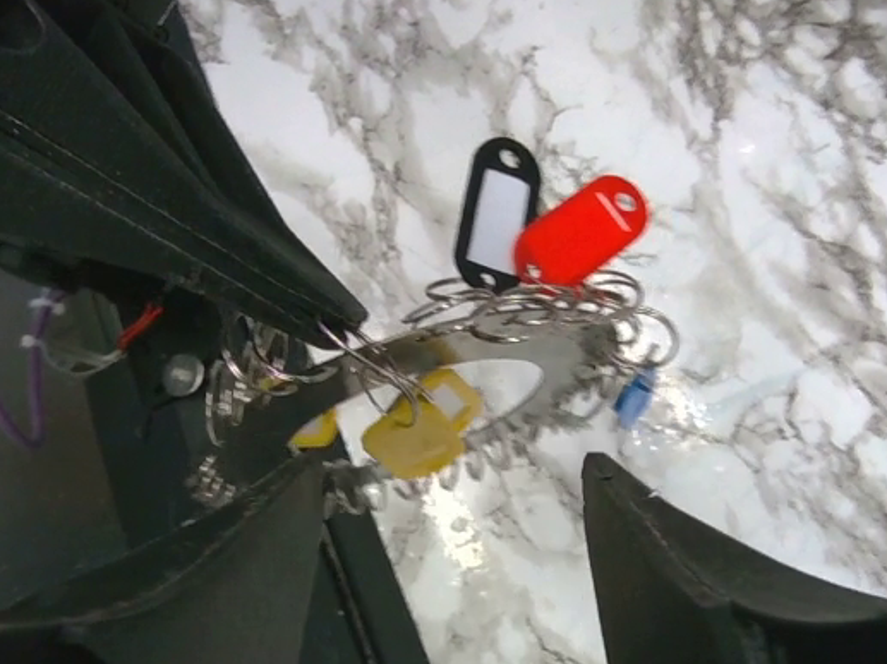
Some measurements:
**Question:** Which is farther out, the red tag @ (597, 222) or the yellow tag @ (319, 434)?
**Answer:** the red tag

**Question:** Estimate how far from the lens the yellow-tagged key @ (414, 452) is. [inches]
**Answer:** 7.0 in

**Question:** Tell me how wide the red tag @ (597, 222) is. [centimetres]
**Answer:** 2.2 cm

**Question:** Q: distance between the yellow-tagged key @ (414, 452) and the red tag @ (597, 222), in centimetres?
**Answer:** 8.5 cm

